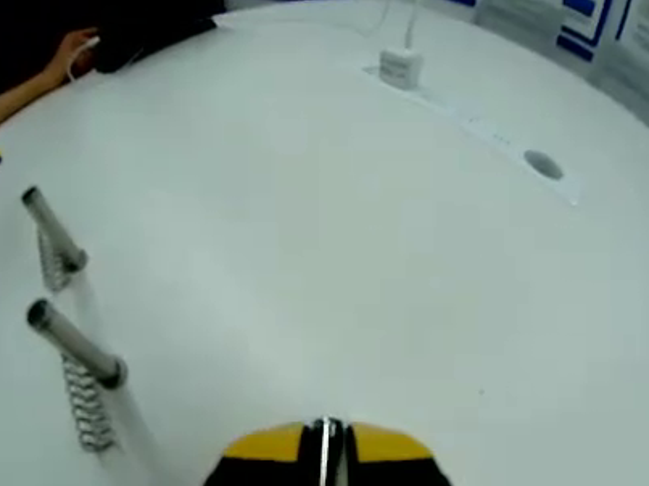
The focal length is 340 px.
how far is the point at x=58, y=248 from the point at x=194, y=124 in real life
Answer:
Around 16 cm.
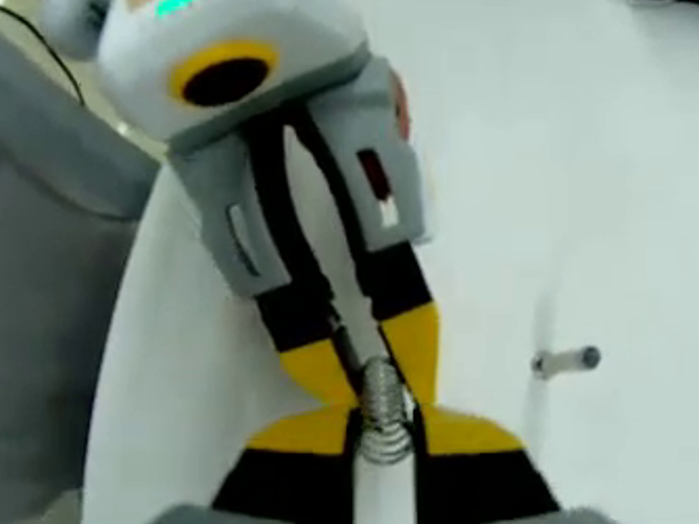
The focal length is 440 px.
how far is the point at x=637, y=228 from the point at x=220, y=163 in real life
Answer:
Around 26 cm.
